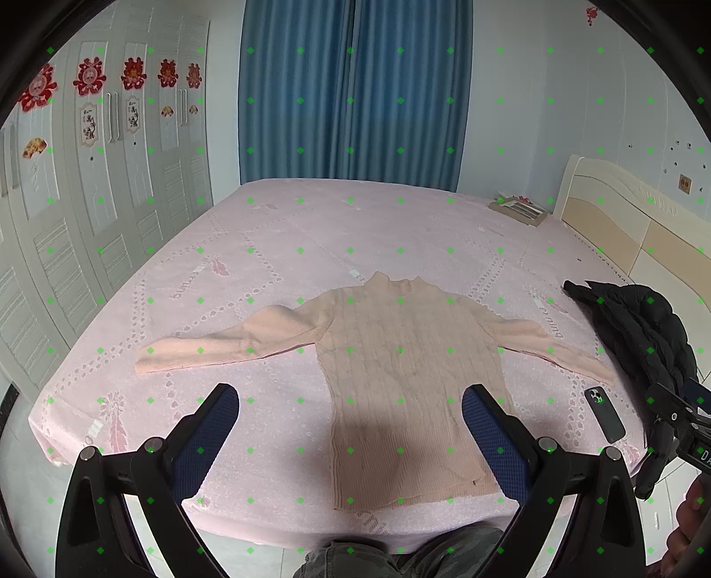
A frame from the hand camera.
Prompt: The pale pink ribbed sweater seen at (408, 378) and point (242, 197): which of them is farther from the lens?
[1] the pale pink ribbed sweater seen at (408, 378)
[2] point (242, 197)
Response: 2

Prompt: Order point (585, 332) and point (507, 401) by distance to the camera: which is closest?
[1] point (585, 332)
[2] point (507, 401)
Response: 2

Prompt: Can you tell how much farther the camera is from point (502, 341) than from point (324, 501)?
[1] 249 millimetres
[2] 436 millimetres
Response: 1

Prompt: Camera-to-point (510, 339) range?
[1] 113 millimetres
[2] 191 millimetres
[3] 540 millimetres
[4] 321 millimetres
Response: 3

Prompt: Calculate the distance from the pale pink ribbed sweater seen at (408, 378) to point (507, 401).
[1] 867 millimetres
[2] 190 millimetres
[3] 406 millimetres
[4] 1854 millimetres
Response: 2

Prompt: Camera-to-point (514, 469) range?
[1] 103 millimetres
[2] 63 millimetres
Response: 2

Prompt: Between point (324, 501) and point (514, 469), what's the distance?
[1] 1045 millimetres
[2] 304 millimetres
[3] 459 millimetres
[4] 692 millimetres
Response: 2

